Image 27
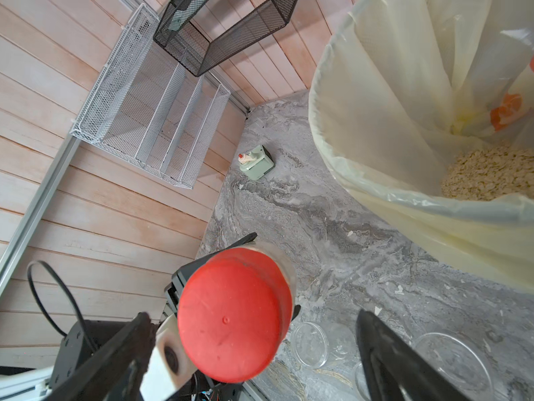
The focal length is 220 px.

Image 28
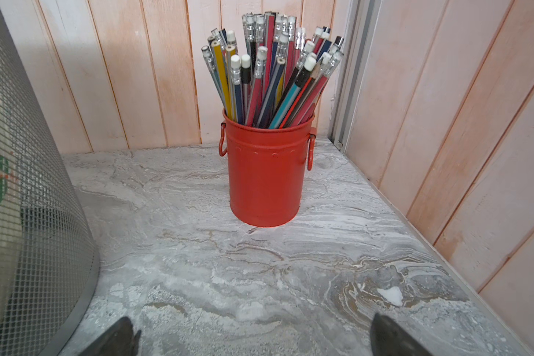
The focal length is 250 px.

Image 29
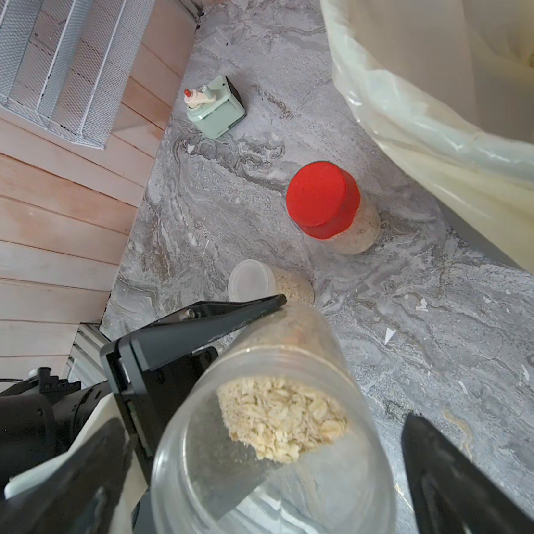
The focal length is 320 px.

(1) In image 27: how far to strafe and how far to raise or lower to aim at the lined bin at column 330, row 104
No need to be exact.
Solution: Correction is 7 centimetres right and 7 centimetres up.
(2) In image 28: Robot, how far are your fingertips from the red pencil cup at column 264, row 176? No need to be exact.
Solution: 17 centimetres.
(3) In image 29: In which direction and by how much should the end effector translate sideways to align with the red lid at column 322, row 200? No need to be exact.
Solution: 5 centimetres right.
